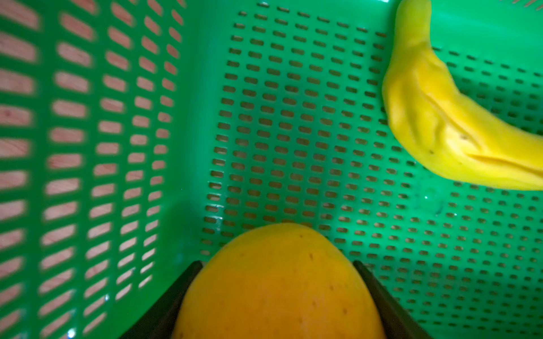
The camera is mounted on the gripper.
Within the frame, could more equal-width items be lined up side by side to the right of the yellow banana at <474, 150> than to its left? Return JSON. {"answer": "no"}
Which side of the frame, right or left, is free of the yellow banana at <474, 150>? Return JSON. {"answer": "left"}
